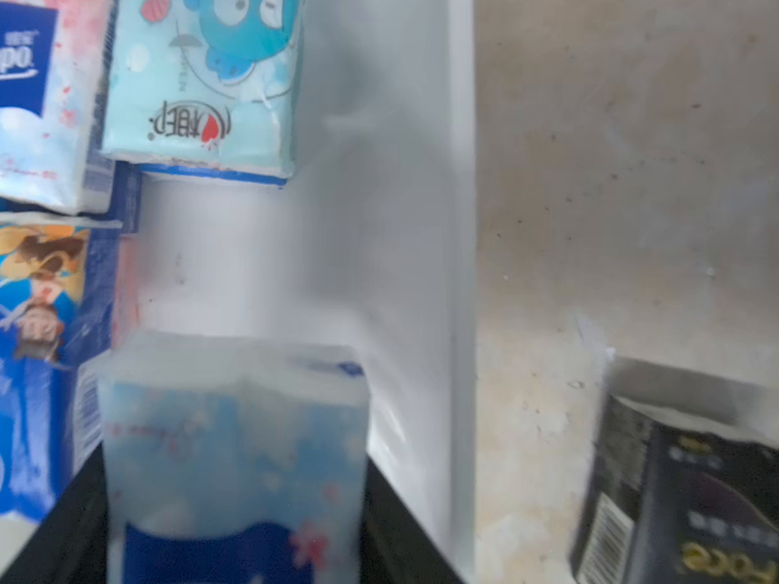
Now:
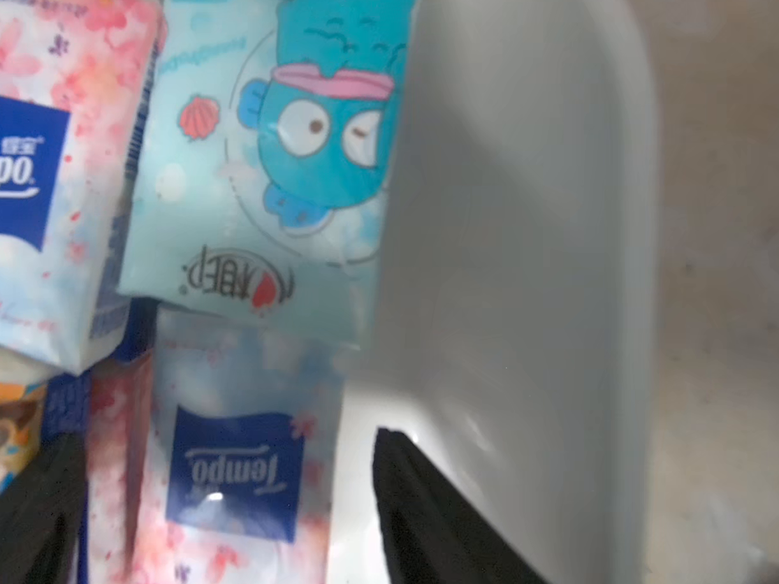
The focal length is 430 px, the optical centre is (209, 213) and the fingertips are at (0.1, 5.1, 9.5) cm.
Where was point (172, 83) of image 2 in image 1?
out of view
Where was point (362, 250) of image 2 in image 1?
[276, 88]
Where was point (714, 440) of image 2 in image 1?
[576, 269]
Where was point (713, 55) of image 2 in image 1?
out of view
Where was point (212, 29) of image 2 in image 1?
out of view
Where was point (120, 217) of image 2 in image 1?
[101, 95]
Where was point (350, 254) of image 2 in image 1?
[269, 92]
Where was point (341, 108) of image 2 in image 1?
out of view
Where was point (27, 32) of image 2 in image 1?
out of view
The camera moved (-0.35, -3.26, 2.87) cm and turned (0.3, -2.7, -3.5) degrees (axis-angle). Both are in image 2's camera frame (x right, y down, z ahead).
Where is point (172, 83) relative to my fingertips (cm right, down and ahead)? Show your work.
Match in image 1: out of view, so can't triangulate
Depth ≈ 8.4 cm
Right of the camera = (x − centre x) × depth / focal length = (172 − 209) × 8.4 / 430 = -0.7 cm
Down from the camera = (y − centre y) × depth / focal length = (83 − 213) × 8.4 / 430 = -2.5 cm
From the fingertips = (right, down, depth) − fingertips = (-0.7, -2.5, 8.4) − (0.1, 5.1, 9.5) = (-0.8, -7.6, -1.1) cm
Between the fingers? no
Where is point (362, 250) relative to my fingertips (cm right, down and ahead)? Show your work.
Match in image 1: (276, 88)
Lens distortion: small, but non-square pixels can throw off triangulation
Depth ≈ 7.6 cm
Right of the camera = (x − centre x) × depth / focal length = (362 − 209) × 7.6 / 430 = 2.7 cm
Down from the camera = (y − centre y) × depth / focal length = (250 − 213) × 7.6 / 430 = 0.7 cm
From the fingertips = (right, down, depth) − fingertips = (2.7, 0.7, 7.6) − (0.1, 5.1, 9.5) = (2.6, -4.4, -1.9) cm
Between the fingers? no
